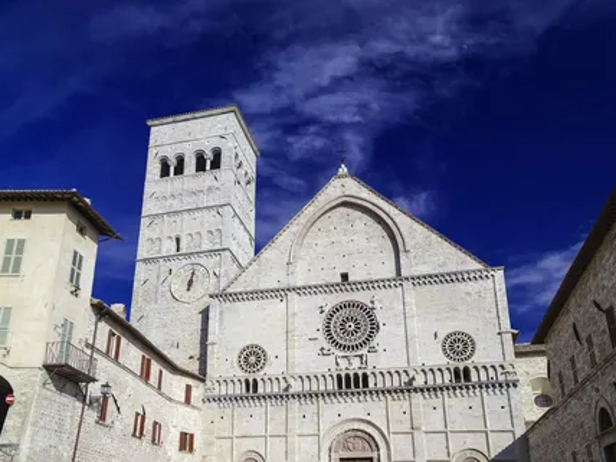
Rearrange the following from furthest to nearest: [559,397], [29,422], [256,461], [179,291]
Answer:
[179,291] → [256,461] → [559,397] → [29,422]

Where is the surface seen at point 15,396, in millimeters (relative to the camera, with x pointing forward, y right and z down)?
(17449, -8450, 4778)

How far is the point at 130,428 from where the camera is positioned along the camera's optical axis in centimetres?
2338

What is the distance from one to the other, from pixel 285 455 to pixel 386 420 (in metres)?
4.99

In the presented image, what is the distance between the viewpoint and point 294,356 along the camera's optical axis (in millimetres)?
31034

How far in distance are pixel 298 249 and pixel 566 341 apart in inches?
645

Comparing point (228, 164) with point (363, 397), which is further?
point (228, 164)

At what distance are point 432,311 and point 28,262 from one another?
62.3 feet

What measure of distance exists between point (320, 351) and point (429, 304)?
5.90 meters

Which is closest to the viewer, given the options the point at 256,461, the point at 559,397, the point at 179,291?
the point at 559,397

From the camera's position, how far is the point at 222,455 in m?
29.5

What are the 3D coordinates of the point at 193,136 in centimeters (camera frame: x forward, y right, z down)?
(4331, -809, -671)

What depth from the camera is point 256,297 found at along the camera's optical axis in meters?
33.1

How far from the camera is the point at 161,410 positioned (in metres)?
26.7

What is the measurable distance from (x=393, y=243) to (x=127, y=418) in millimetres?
16371

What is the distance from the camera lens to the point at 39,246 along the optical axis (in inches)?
774

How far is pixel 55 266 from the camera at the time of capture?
19.4 metres

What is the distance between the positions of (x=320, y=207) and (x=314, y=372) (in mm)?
9298

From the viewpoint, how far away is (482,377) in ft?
93.8

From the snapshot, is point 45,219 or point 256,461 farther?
point 256,461

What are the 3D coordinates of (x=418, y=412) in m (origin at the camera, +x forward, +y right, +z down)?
(28.48, 5.01, 8.27)

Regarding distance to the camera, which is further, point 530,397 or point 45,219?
point 530,397

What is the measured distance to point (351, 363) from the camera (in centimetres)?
3034
